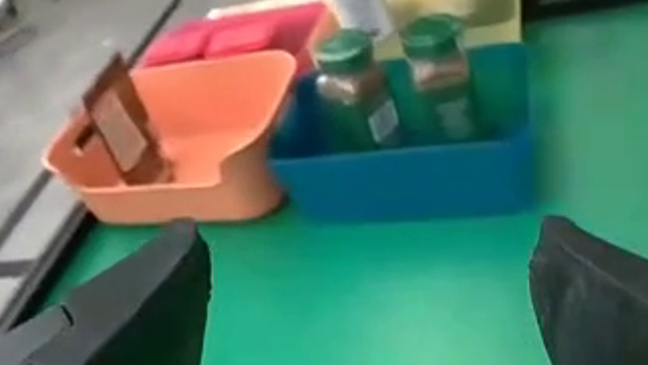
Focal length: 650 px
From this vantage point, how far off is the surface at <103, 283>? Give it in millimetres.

79 millimetres

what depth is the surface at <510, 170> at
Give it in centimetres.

44 centimetres

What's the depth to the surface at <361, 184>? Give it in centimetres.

47 centimetres

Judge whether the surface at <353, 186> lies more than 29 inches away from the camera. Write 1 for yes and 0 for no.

0

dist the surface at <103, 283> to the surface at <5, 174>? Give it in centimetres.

295 centimetres

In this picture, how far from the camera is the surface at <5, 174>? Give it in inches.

107 inches

